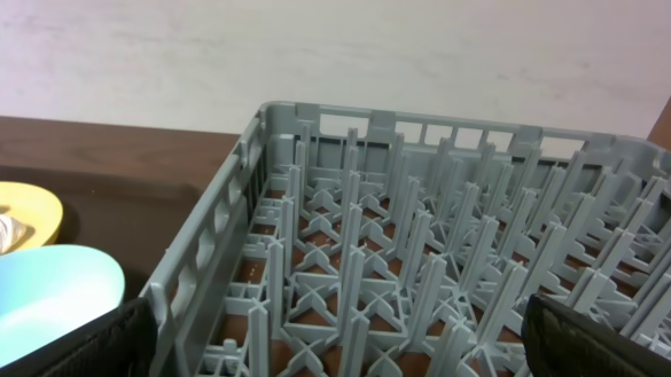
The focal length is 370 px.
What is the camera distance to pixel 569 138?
470mm

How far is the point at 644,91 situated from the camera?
0.590 meters

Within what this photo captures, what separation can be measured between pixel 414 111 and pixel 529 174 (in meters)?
0.202

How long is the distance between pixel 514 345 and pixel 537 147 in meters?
0.282

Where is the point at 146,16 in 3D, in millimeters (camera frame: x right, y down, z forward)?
(-266, -242, 519)

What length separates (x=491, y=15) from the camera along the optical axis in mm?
533

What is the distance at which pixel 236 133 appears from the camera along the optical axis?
60.6 cm

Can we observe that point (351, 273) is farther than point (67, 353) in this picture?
Yes

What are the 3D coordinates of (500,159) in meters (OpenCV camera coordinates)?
(0.212, -0.037, 0.480)

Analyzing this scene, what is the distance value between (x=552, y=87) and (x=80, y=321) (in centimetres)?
66.7

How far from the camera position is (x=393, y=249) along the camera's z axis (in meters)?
0.369

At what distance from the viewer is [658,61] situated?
1.864 feet

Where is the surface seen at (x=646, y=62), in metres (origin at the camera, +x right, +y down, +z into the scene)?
(0.473, -0.192, 0.569)

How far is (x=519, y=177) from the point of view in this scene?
1.597 feet

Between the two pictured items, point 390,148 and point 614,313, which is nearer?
point 614,313

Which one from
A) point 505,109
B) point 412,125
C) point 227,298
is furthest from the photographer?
point 505,109

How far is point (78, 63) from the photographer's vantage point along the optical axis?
1.801ft

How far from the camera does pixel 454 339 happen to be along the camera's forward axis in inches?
7.99

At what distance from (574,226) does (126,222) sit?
0.442 metres

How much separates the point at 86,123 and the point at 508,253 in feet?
2.090

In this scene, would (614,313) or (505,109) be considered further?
(505,109)

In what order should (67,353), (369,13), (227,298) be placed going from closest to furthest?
(67,353)
(227,298)
(369,13)

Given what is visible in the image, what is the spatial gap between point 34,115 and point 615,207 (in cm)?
84.4
